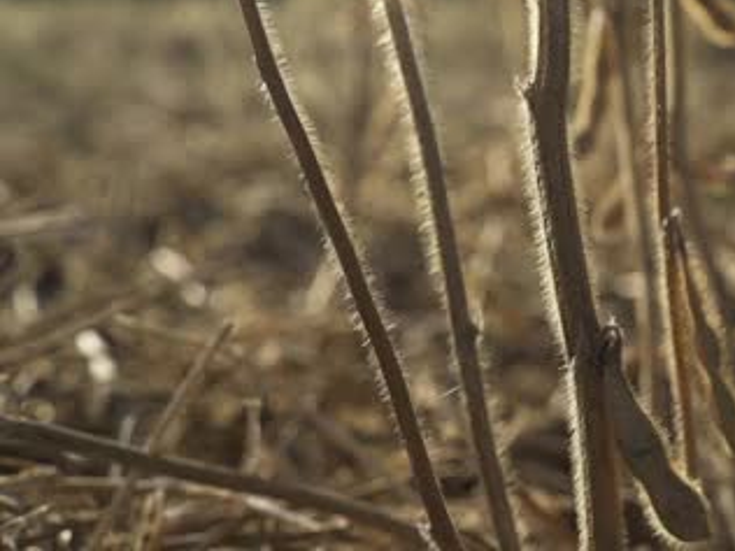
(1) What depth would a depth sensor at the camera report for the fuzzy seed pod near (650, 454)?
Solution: about 48.7 cm
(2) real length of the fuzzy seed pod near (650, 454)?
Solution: about 4.1 cm
